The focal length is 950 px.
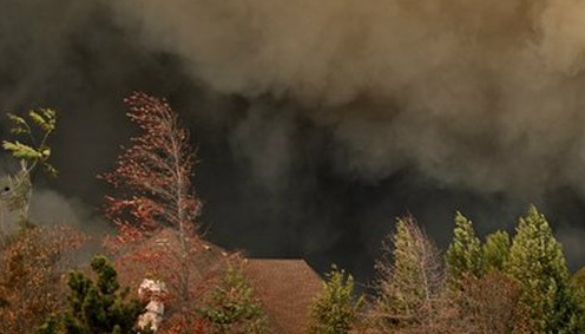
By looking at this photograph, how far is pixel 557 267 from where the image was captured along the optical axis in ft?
182

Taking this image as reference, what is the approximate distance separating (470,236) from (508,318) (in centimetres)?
1724

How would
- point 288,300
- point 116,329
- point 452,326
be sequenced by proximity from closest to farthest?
1. point 116,329
2. point 452,326
3. point 288,300

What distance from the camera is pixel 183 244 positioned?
26.6 meters

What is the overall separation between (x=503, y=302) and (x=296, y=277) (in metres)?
13.3

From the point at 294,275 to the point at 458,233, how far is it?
43.9ft

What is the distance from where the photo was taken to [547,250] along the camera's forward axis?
5559 centimetres

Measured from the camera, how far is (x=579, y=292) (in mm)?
57295

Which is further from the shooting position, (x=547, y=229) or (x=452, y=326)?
(x=547, y=229)

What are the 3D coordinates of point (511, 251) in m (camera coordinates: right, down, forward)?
(13.42, 5.22, 56.99)

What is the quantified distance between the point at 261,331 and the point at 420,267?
35.5ft

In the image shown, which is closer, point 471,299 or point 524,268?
point 471,299

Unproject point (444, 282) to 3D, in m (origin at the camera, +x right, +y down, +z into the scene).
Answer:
(6.47, 4.95, 39.93)

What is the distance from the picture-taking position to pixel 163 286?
1069 inches

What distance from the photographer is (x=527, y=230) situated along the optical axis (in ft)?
187

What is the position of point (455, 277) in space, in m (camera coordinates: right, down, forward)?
(8.97, 6.11, 51.33)

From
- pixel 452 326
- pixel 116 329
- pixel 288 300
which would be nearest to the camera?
pixel 116 329

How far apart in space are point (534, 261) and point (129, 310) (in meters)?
36.2

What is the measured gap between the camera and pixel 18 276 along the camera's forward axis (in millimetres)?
25740

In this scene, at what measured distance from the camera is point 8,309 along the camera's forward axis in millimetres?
25530

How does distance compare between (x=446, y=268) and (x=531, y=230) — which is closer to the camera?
(x=446, y=268)

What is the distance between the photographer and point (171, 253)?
26.6 m

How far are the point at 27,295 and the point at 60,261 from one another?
2818 mm
